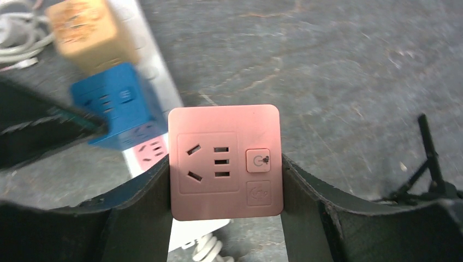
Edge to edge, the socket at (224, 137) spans 5.8 cm.
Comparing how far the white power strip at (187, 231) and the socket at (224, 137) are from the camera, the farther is the white power strip.
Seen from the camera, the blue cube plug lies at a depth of 20.2 cm.
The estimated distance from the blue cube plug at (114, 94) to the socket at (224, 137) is 13.1 cm.
